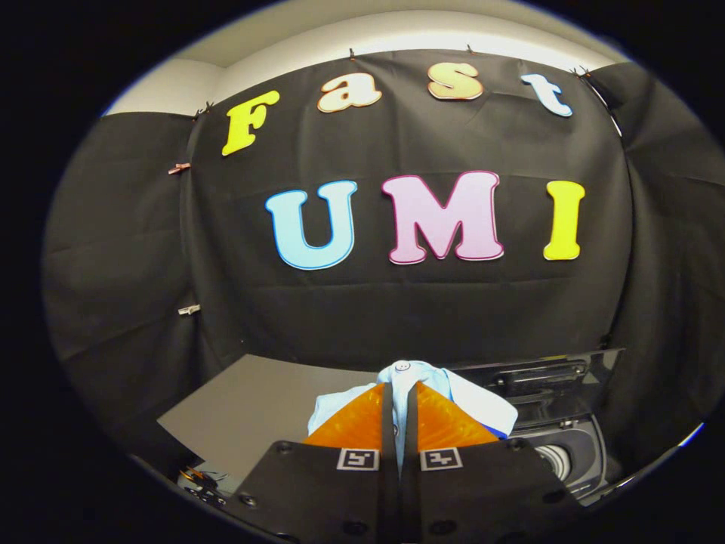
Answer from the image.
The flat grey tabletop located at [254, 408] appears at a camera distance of 32.6 cm.
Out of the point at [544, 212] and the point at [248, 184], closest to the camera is the point at [544, 212].
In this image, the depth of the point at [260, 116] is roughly 73.1 cm.
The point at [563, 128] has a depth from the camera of 49.8 cm.
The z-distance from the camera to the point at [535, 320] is 68.2 cm.
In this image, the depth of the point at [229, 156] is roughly 80.2 cm.
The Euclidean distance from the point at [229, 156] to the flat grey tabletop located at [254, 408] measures 99.5 cm.
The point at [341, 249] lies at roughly 80.2 cm from the camera.
